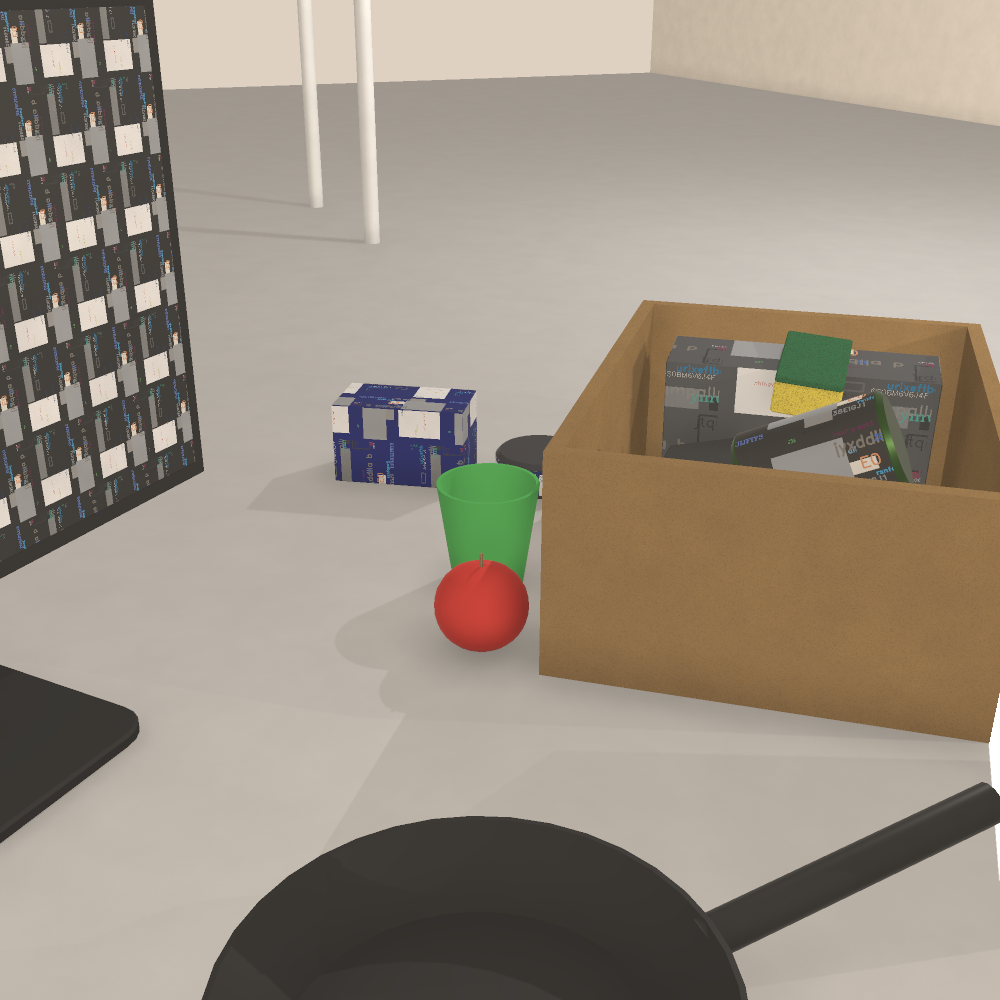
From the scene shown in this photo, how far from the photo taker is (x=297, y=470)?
1.182 meters

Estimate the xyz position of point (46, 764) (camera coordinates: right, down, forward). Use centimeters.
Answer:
(-27.9, 16.3, 73.1)

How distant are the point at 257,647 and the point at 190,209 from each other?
5.823 feet

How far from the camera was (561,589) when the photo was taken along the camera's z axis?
810 mm

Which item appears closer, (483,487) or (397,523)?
(483,487)

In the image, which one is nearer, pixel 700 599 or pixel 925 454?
pixel 700 599

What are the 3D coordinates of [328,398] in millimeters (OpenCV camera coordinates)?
(-199, -118, 1378)

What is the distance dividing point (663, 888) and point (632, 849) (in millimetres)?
88

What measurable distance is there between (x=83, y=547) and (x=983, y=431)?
0.735m

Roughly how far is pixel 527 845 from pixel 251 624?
14.04 inches

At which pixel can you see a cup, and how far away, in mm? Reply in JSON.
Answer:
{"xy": [488, 521], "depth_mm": 910}

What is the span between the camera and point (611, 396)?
3.073ft

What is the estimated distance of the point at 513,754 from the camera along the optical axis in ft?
2.485

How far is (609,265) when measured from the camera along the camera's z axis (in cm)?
199.1

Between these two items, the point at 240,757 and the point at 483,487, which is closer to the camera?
the point at 240,757

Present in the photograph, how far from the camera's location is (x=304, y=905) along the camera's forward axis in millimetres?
591

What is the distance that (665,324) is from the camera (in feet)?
3.660

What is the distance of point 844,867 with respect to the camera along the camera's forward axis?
581mm
